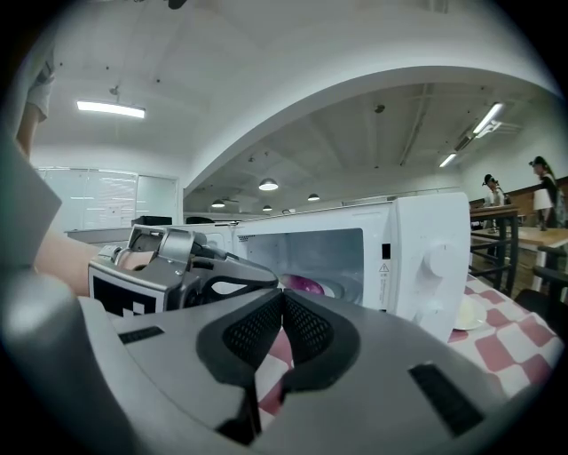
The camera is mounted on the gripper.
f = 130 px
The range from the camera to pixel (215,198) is 5.18 metres.
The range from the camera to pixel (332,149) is 3.23 metres.
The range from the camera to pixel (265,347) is 0.08 metres.
